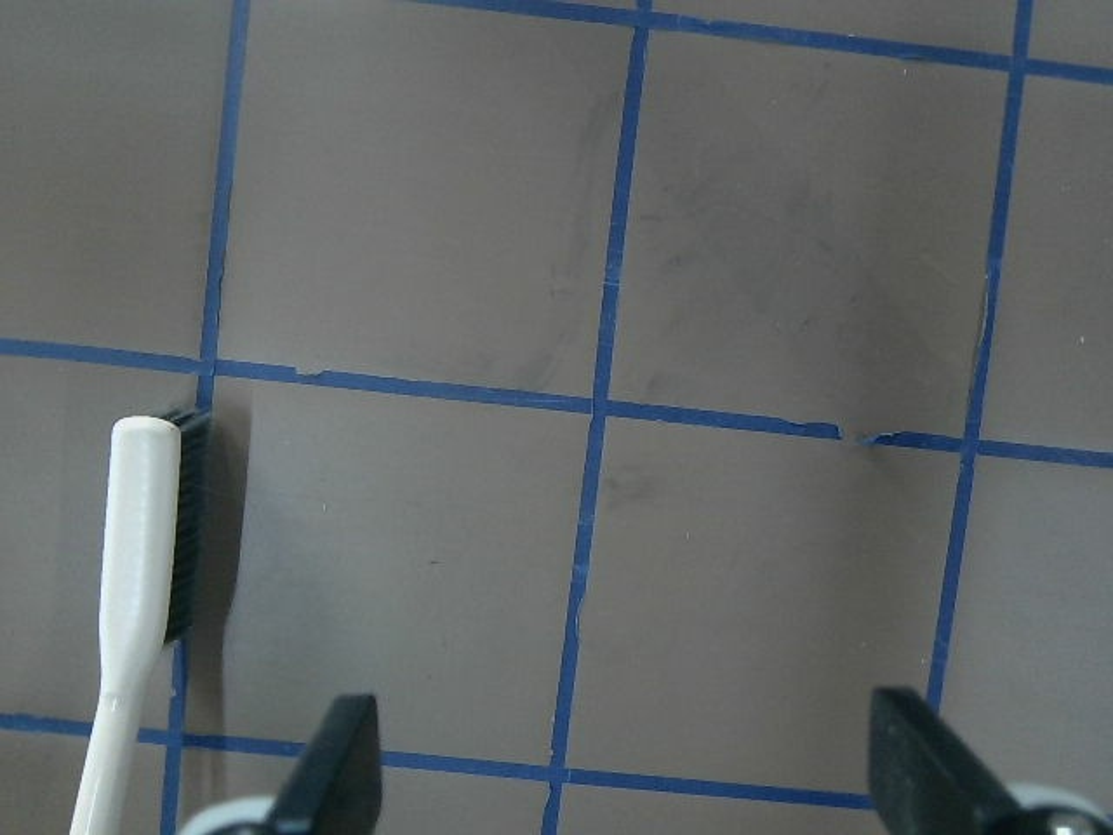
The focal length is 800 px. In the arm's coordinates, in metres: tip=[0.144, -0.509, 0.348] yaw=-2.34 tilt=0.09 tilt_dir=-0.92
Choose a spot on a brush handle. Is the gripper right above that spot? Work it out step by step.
Brush handle: pixel (141, 514)
Spot straight below the gripper: (574, 507)
Offset right in the picture: about -0.242 m
Offset up in the picture: about 0.007 m
Picture right, in the arm's axes = (cos(yaw), sin(yaw)) = (cos(-2.34), sin(-2.34)) = (-0.696, -0.718)
Picture up, in the arm's axes = (-sin(yaw), cos(yaw)) = (0.718, -0.696)
Move = offset right * picture right + offset up * picture up = -0.242 * (-0.696, -0.718) + 0.007 * (0.718, -0.696) = (0.173, 0.169) m
New position = tip + move = (0.144, -0.509) + (0.173, 0.169) = (0.317, -0.340) m
Distance to move = sqrt(0.173^2 + 0.169^2) = 0.242 m
Lined up (within 0.02 m)? 0.242 >= 0.02, so no
